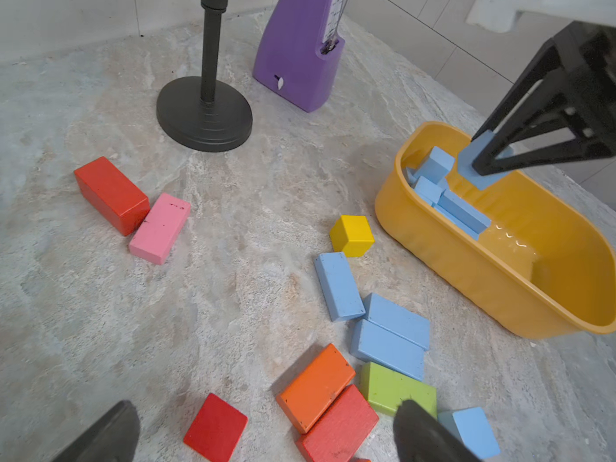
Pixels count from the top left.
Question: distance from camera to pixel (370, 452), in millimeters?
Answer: Somewhere near 219 mm.

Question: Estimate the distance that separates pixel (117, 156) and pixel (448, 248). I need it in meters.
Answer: Approximately 0.332 m.

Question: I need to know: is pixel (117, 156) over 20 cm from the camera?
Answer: Yes

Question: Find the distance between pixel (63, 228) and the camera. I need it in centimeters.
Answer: Maybe 21.7 cm.

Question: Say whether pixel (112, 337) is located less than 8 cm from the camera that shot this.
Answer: No

